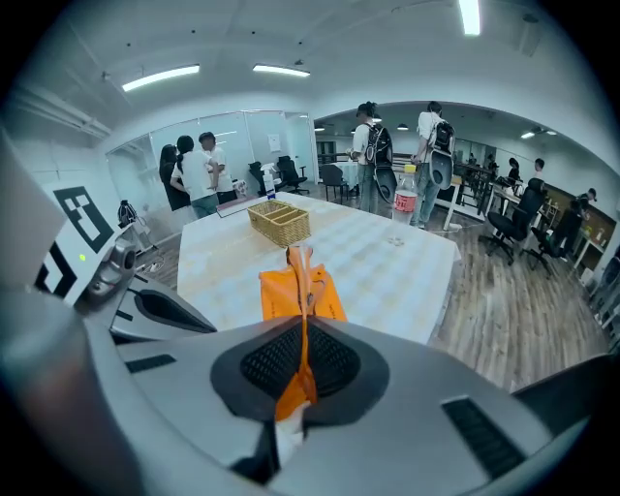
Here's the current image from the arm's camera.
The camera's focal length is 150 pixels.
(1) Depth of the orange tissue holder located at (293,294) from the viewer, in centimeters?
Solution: 13 centimetres
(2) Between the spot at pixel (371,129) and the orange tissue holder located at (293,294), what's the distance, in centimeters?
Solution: 198 centimetres
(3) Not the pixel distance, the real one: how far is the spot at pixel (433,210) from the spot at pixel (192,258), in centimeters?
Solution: 360 centimetres
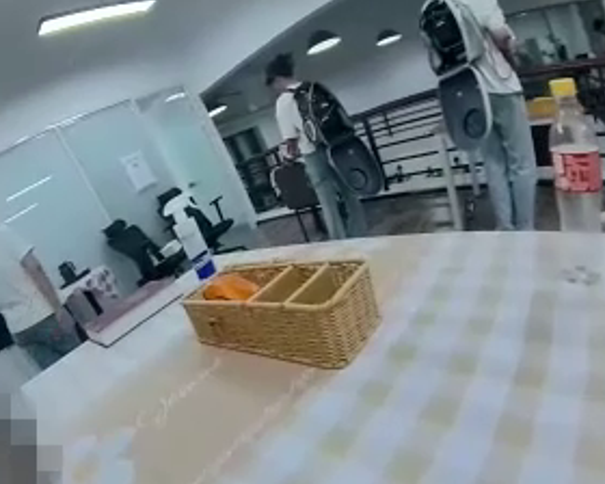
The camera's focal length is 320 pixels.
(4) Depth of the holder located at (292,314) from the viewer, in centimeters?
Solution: 40 centimetres
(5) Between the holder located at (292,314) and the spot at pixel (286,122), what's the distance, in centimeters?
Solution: 260 centimetres
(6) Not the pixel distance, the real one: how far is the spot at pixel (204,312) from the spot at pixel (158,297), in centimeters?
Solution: 38 centimetres
